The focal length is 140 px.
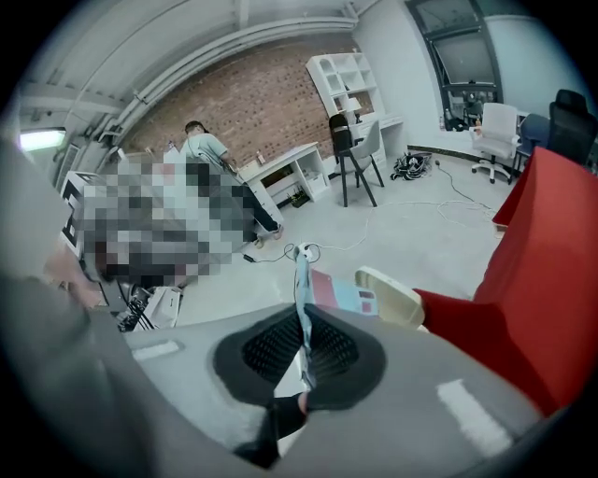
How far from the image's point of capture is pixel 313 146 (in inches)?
61.98

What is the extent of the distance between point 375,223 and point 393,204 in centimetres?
33.1

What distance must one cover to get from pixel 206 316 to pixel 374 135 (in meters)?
2.385

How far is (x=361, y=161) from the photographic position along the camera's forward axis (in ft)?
4.120

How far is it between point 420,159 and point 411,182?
1.441 feet

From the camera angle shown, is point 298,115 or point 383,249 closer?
point 383,249

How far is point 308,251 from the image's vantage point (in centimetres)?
126.1

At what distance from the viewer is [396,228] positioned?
3.456 feet

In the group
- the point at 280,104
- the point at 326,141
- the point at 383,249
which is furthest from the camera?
the point at 326,141

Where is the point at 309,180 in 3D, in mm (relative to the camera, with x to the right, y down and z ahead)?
(95, -745, 1882)

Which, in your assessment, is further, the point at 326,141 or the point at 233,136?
the point at 326,141

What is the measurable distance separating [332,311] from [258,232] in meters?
2.047

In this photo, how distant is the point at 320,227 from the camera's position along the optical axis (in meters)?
1.505

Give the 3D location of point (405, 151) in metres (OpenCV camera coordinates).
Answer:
(1.777, -1.428, 1.909)

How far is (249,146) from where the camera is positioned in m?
1.789

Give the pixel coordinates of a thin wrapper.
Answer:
(301, 285)

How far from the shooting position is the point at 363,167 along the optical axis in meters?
1.226

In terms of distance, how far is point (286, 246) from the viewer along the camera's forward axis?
1502mm
